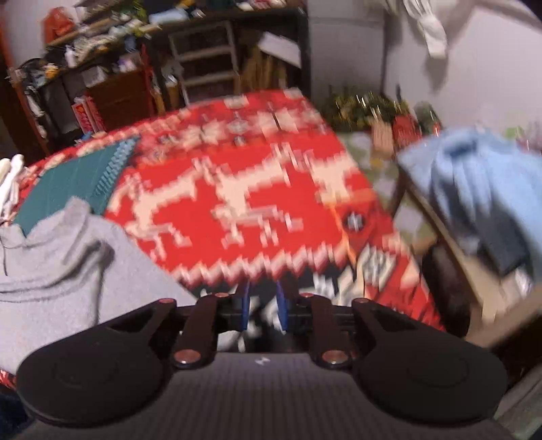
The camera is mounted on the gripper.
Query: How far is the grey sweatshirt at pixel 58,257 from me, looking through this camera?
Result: 238 mm
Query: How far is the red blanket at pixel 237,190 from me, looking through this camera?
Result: 288 mm
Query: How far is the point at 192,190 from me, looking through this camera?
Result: 300 mm
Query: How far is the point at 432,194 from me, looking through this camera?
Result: 304 mm
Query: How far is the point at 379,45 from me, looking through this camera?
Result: 1197 mm
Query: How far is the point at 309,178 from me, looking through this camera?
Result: 288 mm
